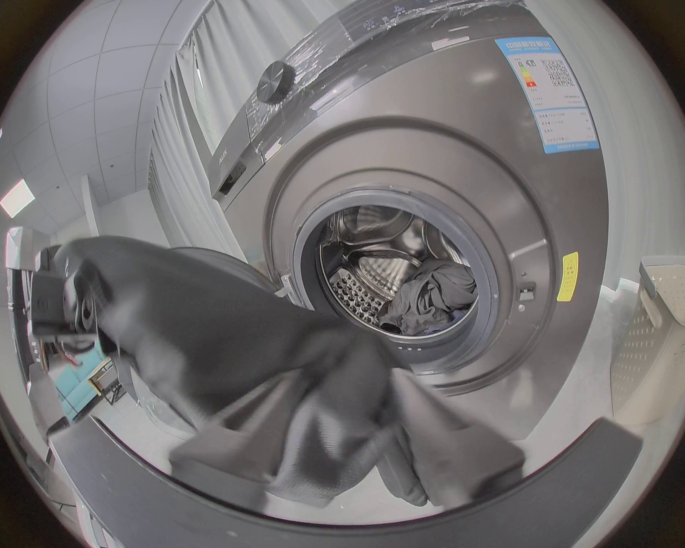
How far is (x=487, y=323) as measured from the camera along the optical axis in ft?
0.612

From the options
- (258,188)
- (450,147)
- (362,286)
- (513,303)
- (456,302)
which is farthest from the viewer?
(362,286)

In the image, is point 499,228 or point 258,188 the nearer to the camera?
point 499,228

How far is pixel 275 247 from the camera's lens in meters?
0.340

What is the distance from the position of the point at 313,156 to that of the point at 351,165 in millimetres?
54

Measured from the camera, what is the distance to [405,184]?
0.572 feet

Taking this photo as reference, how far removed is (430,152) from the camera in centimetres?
14.5

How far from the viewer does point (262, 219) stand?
1.011ft

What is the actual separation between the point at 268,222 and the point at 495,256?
33.5cm

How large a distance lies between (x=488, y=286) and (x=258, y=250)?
0.392 m

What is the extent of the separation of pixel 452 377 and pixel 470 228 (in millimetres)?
247

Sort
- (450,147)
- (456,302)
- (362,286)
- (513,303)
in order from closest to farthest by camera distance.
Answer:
(450,147) → (513,303) → (456,302) → (362,286)

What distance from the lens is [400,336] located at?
381mm

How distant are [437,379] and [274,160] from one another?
0.437 metres

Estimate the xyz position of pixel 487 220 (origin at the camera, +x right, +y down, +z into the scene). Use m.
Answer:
(0.140, -0.051, 0.148)

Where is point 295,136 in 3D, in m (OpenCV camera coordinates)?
(-0.058, -0.169, 0.193)

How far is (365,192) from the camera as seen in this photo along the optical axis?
195 millimetres

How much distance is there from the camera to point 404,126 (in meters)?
0.141

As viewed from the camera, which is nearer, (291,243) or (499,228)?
(499,228)

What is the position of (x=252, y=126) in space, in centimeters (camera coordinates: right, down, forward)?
(-13.2, -21.4, 21.0)

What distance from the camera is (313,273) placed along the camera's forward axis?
369 mm

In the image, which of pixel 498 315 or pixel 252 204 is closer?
pixel 498 315

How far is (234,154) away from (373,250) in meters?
0.445
